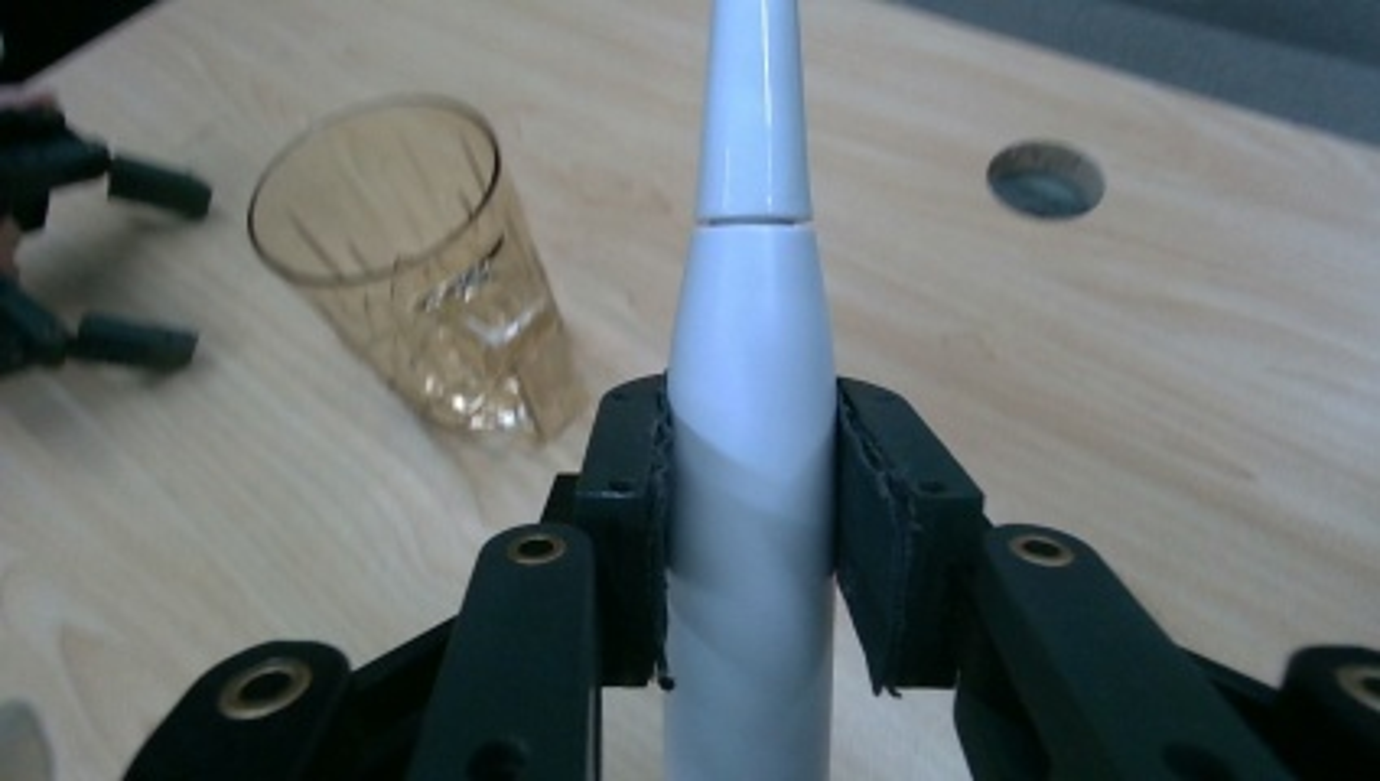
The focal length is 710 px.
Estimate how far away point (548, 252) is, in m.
0.326
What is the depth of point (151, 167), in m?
0.340
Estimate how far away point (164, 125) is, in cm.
40.3
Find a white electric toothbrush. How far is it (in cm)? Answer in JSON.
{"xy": [750, 375], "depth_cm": 8.8}
